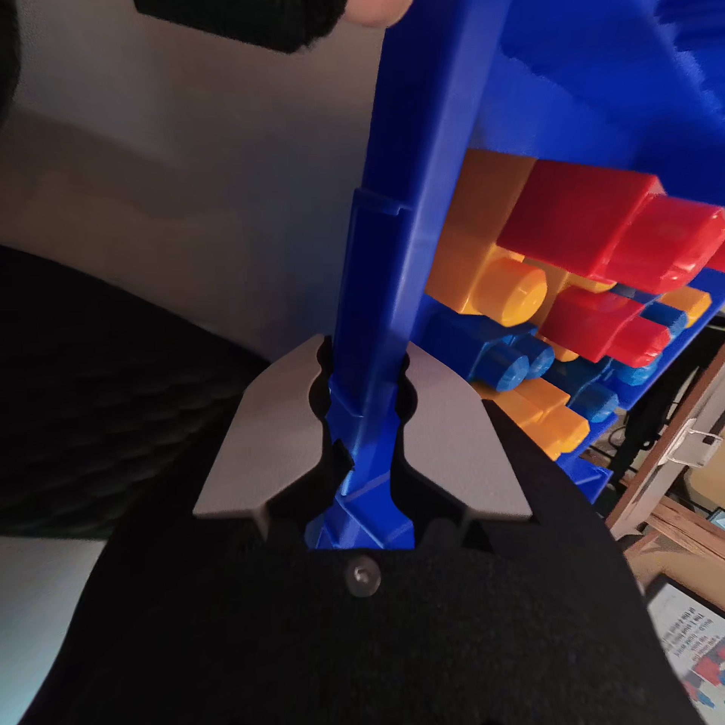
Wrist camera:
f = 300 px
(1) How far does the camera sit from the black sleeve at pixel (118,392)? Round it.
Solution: 6 in
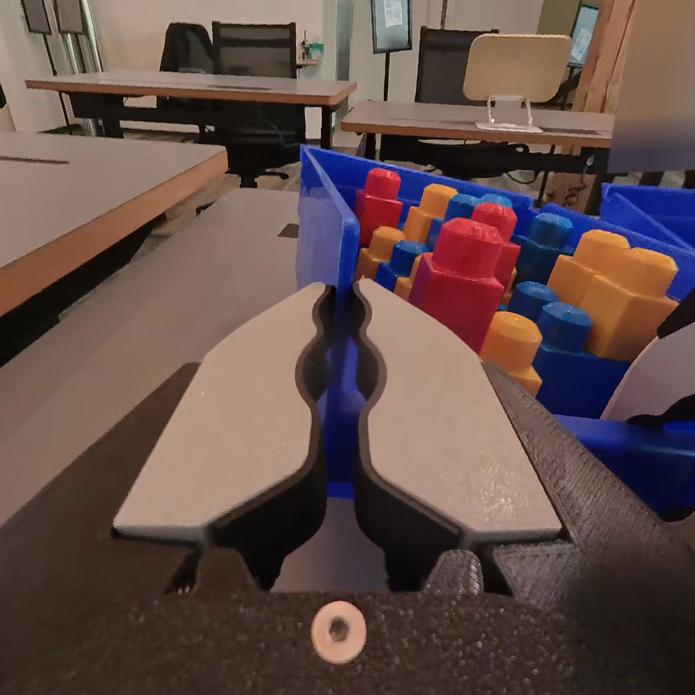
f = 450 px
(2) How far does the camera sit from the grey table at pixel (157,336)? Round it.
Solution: 14 in
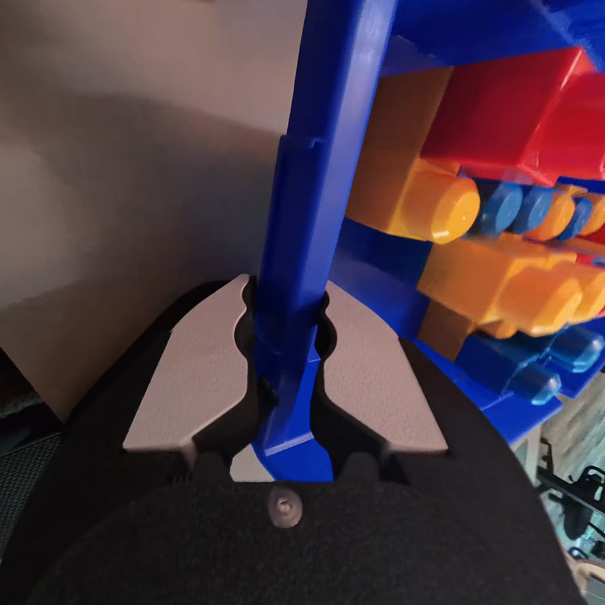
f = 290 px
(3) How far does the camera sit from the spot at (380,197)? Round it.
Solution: 5 in
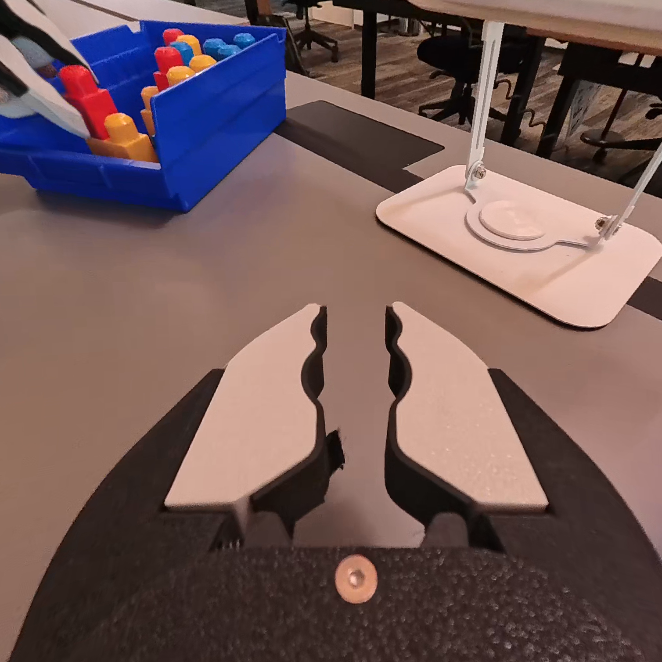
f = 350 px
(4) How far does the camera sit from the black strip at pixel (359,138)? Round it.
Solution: 19 in
